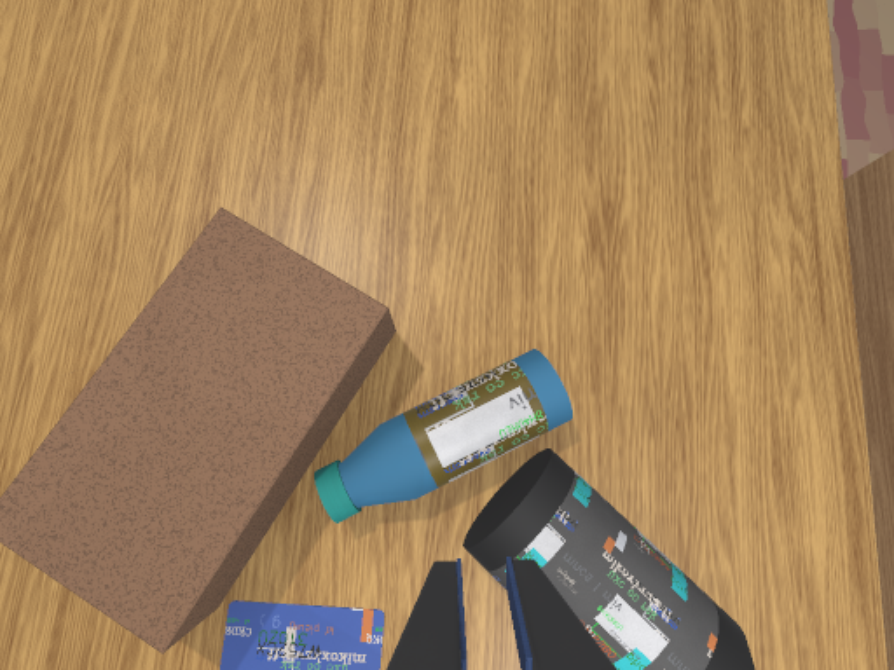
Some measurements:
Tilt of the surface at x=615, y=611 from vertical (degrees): 83
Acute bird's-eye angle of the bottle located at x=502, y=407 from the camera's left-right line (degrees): 26
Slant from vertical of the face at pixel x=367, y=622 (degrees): 90
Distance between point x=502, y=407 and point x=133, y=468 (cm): 17.7
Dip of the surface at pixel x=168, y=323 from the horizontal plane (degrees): 0
